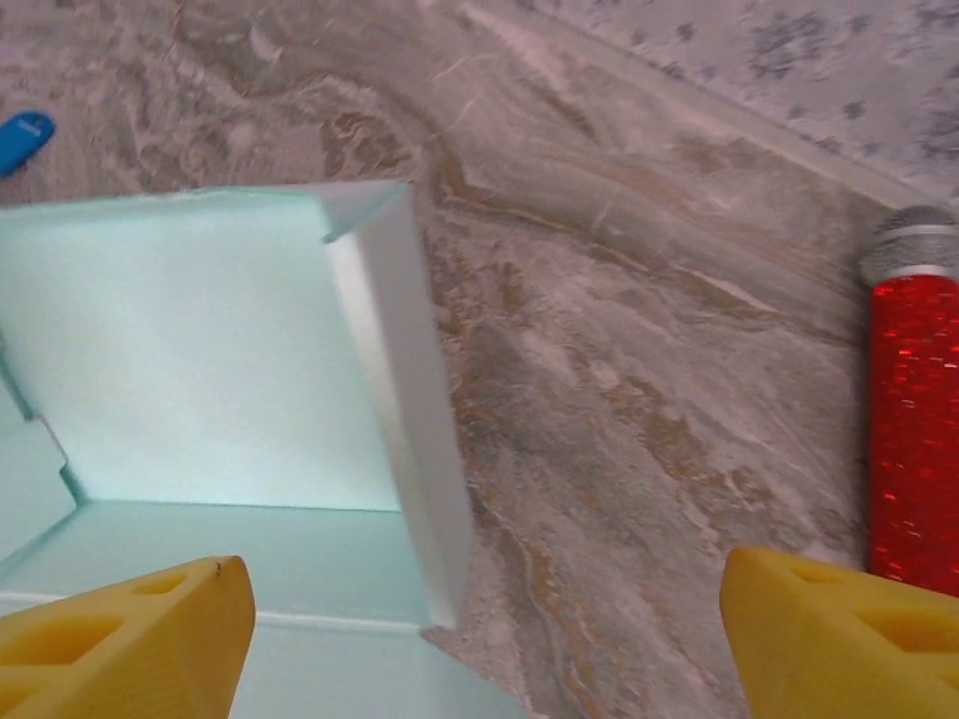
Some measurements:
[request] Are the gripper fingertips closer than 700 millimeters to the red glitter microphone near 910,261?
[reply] Yes
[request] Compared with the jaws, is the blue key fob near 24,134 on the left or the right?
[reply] left
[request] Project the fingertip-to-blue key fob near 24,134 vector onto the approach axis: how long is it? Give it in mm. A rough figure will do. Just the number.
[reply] 277
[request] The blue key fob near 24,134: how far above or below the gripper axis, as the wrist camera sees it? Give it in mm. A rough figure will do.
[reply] up: 48
